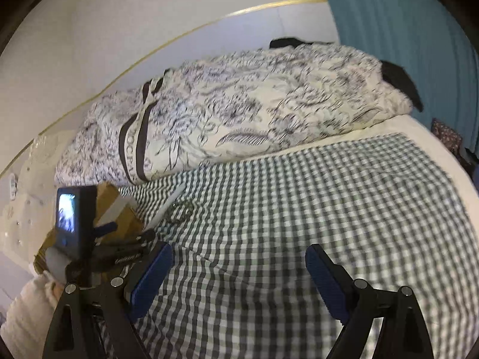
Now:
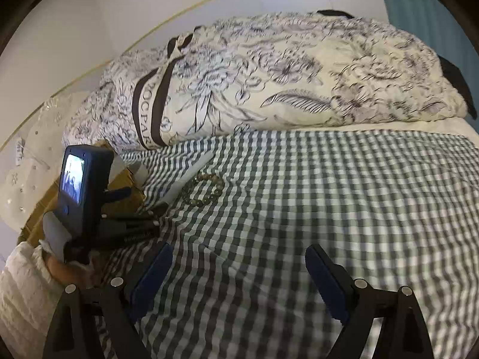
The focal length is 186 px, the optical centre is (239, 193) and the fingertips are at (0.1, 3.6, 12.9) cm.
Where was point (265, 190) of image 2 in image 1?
[221, 208]
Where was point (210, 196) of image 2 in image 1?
[184, 216]
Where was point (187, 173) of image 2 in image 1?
[167, 202]
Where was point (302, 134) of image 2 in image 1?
[248, 163]
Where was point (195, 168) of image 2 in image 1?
[172, 197]
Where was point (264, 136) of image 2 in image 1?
[220, 168]
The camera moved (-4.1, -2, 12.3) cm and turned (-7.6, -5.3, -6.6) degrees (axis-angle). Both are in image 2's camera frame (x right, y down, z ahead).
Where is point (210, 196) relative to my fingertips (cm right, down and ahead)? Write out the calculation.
Match in image 1: (184, 216)
Lens distortion: small
Corrected for the turn = (184, 216) rotated by (7.6, 5.3, 6.6) degrees = (202, 186)
Disparity in y = 186 − 196 = -10 px
Pixels from centre = 186 − 193 = -7 px
Depth = (focal length × move down − pixels from centre × move ahead) / disparity = (186 × (-2) − (-7) × 12.3) / (-10) = (-372 − (-86.1)) / (-10) = -285.9 / (-10) = 28.6 cm
Right of the camera = (x − centre x) × depth / focal length = (210 − 239) × 28.6 / 186 = -4.5 cm
Down from the camera = (y − centre y) × depth / focal length = (196 − 193) × 28.6 / 186 = 0.5 cm
From the fingertips = (right, down, depth) − fingertips = (-4.5, 0.5, 28.6) − (0.1, 3.6, 12.9) = (-4.6, -3.1, 15.7) cm
Between the fingers? no
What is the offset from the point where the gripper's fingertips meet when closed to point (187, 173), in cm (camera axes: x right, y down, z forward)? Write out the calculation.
Match in image 1: (167, 202)
Lens distortion: small
Corrected for the turn = (167, 202) rotated by (7.6, 5.3, 6.6) degrees = (187, 170)
Disparity in y = 170 − 173 = -3 px, too small to triangulate
Estimated depth ≈ 33.4 cm
Right of the camera ≈ -9.6 cm
Down from the camera ≈ -3.7 cm
From the fingertips = (right, down, depth) − fingertips = (-9.6, -3.7, 33.4) − (0.1, 3.6, 12.9) = (-9.7, -7.3, 20.5) cm
Between the fingers? no
